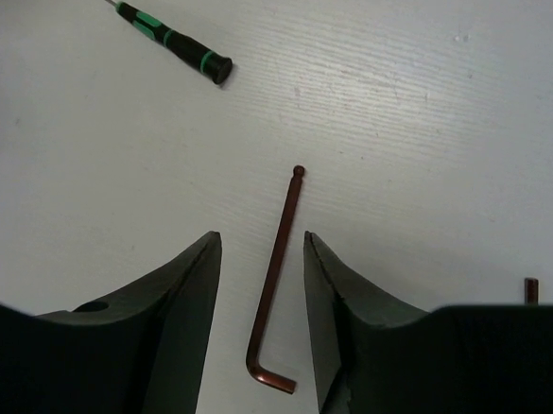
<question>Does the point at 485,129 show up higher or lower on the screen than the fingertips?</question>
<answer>The point at 485,129 is higher in the picture.</answer>
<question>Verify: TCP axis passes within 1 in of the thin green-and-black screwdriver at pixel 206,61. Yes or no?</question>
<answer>No</answer>
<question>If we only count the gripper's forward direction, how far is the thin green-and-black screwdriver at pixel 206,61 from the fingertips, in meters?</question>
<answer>About 0.146 m along the axis.</answer>
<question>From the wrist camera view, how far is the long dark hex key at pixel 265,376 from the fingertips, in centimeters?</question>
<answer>My estimate: 16.6 cm.</answer>
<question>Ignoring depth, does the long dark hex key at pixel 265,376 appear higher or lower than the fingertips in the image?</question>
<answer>The long dark hex key at pixel 265,376 is lower in the image.</answer>
